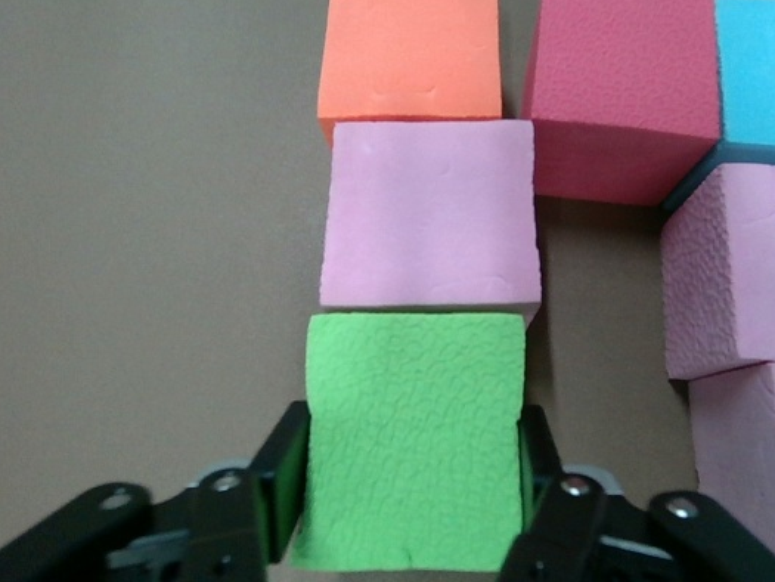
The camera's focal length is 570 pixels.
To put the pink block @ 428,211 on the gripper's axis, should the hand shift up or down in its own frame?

up

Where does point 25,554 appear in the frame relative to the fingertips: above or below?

below

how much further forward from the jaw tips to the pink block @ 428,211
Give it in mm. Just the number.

11

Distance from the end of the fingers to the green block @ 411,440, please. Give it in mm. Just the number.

21

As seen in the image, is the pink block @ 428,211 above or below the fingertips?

above

